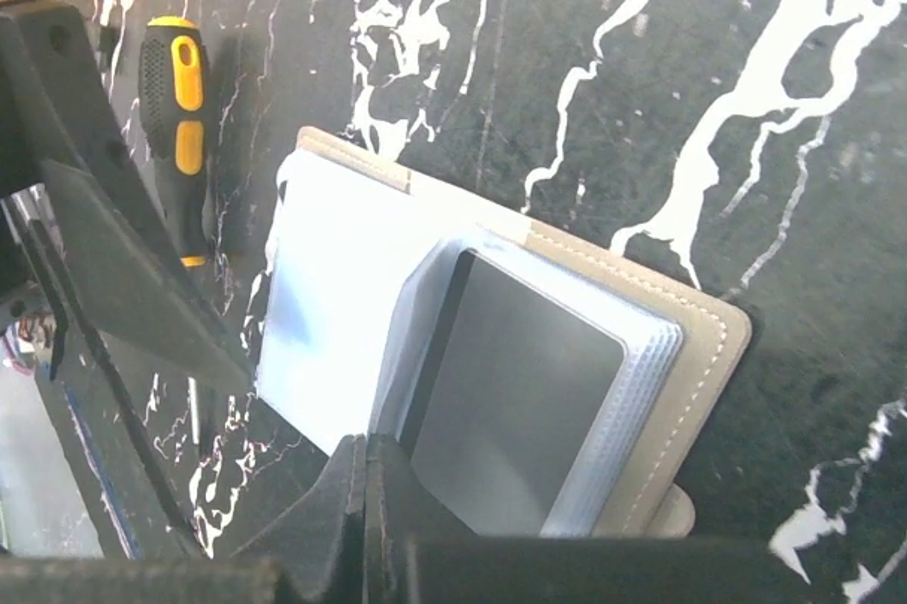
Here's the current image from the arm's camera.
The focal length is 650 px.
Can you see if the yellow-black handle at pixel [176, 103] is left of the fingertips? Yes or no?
Yes.

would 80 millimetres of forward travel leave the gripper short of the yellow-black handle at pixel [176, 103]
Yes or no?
Yes.

